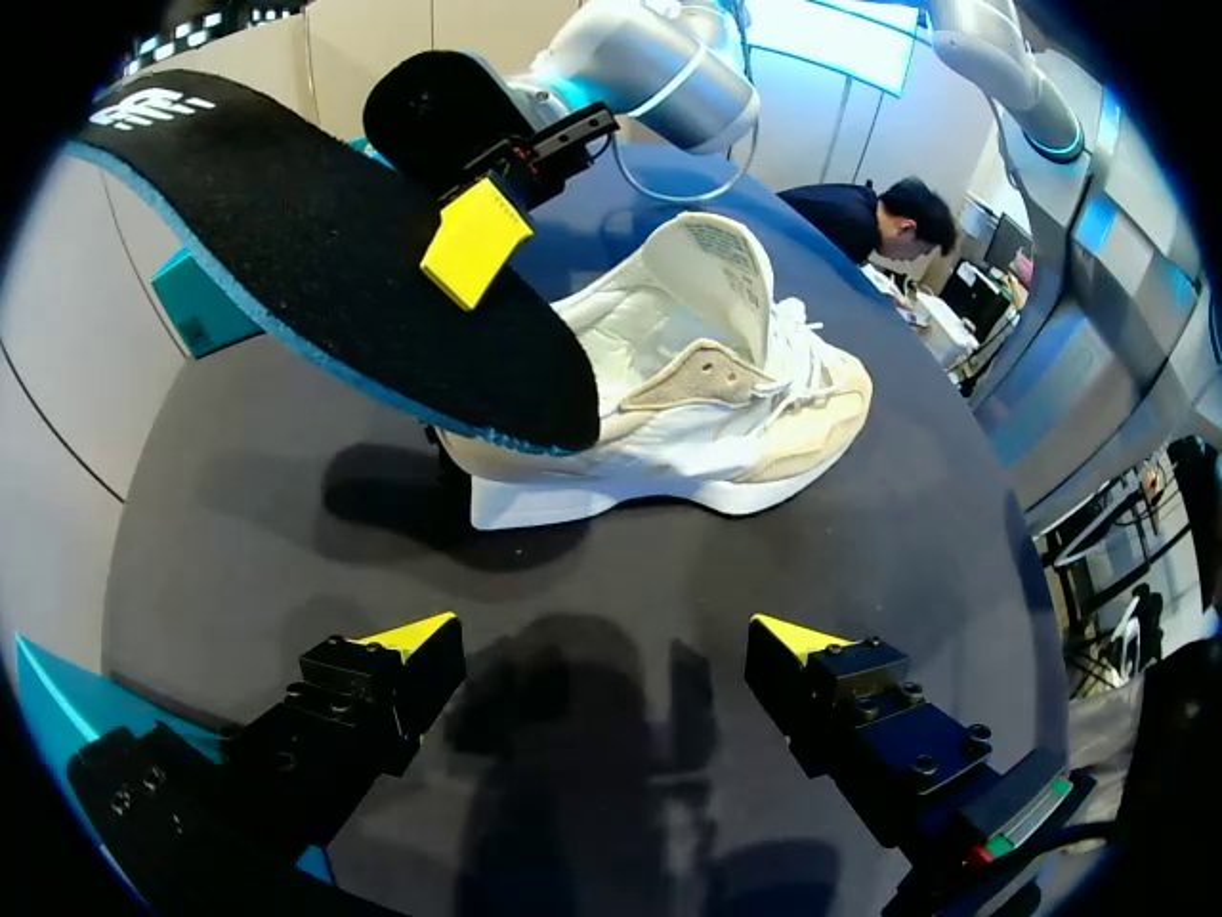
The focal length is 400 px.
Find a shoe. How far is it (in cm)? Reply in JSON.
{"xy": [732, 405], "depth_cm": 17.7}
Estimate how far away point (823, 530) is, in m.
0.237
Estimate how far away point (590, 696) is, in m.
0.180
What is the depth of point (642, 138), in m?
1.550
